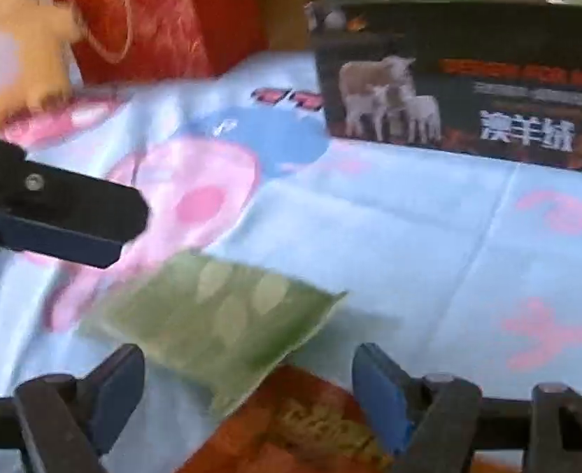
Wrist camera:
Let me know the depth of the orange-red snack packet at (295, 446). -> Its depth is about 152 mm.
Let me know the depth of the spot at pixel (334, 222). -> Its depth is about 244 mm.
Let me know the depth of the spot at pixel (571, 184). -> Its depth is about 229 mm.
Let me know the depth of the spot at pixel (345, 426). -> Its depth is about 154 mm.
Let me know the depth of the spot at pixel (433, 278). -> Its depth is about 200 mm.
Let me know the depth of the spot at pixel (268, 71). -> Its depth is about 452 mm.
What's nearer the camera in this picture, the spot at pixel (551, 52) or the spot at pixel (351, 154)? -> The spot at pixel (551, 52) is closest.
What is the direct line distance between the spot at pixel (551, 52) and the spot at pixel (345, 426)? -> About 187 mm apart.
